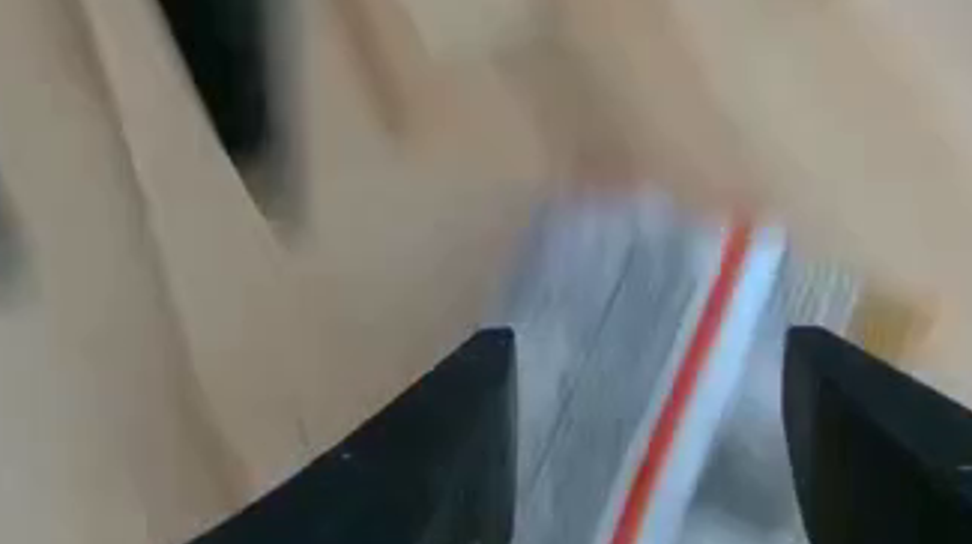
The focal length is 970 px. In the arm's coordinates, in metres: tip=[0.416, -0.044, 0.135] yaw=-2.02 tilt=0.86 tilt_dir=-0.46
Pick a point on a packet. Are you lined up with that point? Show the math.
Packet: pixel (638, 434)
Spot straight below the gripper: (610, 539)
Gap right in the picture ~ 0.006 m
Gap up in the picture ~ 0.022 m
Picture right, in the arm's axes = (cos(yaw), sin(yaw)) = (cos(-2.02), sin(-2.02)) = (-0.434, -0.901)
Picture up, in the arm's axes = (-sin(yaw), cos(yaw)) = (0.901, -0.434)
Move = gap right * picture right + gap up * picture up = 0.006 * (-0.434, -0.901) + 0.022 * (0.901, -0.434) = (0.017, -0.015) m
Goal = tip + move = (0.416, -0.044) + (0.017, -0.015) = (0.433, -0.059) m
Distance to move = sqrt(0.017**2 + (-0.015)**2) = 0.023 m
Lined up (within 0.02 m)? 0.023 >= 0.02, so no
